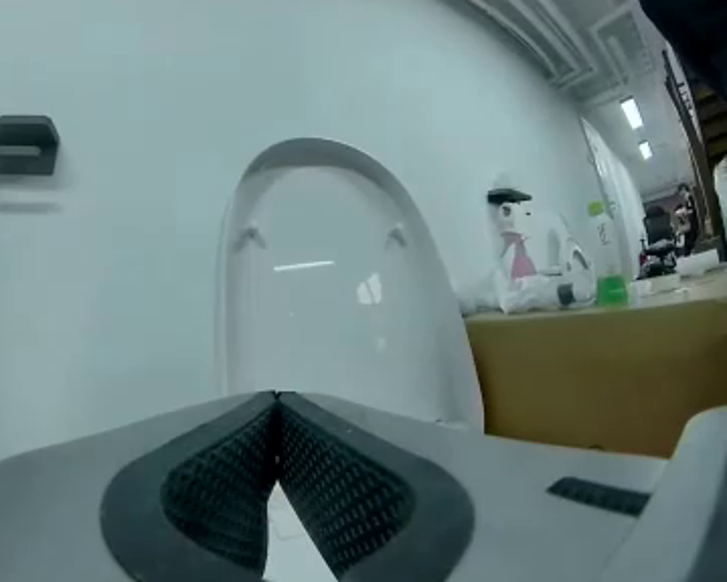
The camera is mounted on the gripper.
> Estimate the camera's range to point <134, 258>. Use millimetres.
Looks like 539 mm.
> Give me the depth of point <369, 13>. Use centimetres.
Maybe 117.3 cm.
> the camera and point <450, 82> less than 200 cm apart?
yes
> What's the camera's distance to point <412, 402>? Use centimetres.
Estimated at 51.3 cm.
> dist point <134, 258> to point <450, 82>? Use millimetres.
1738 mm or so.
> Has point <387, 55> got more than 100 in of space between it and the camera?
no
